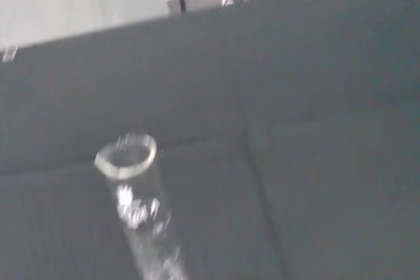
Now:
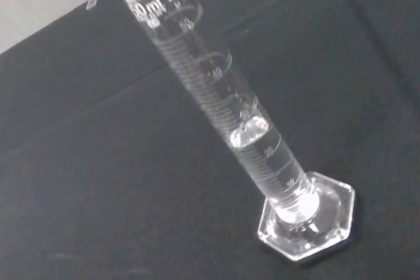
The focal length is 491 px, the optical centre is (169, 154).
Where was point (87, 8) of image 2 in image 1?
[4, 59]
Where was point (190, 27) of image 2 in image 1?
[159, 229]
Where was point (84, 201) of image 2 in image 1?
out of view
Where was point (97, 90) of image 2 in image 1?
[4, 160]
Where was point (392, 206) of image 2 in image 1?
out of view
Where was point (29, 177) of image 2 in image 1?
out of view
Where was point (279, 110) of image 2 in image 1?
[181, 248]
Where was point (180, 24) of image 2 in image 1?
[153, 229]
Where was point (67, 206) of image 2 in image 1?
out of view
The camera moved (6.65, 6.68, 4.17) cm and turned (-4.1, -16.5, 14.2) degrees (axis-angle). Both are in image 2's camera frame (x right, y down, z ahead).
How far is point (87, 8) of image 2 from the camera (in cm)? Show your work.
Same point in image 1: (4, 59)
Lens distortion: small
Without the rotation = (4, 59) rotated by (4.1, 16.5, -14.2) degrees = (127, 53)
Parallax in y = 53 - 8 = 45 px
Pixels from centre = 53 - 154 = -101 px
Depth = (focal length × move down - pixels from centre × move ahead) / parallax = (491 × 6.68 - (-101) × 4.17) / 45 = (3279.88 - (-421.17)) / 45 = 3701.05 / 45 = 82.2 cm
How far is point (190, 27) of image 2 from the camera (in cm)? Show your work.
Same point in image 1: (159, 229)
Lens distortion: small
Without the rotation = (159, 229) rotated by (4.1, 16.5, -14.2) degrees = (317, 178)
Parallax in y = 178 - 27 = 151 px
Pixels from centre = 178 - 154 = 24 px
Depth = (focal length × move down - pixels from centre × move ahead) / parallax = (491 × 6.68 - 24 × 4.17) / 151 = (3279.88 - 100.08) / 151 = 3179.8 / 151 = 21.1 cm
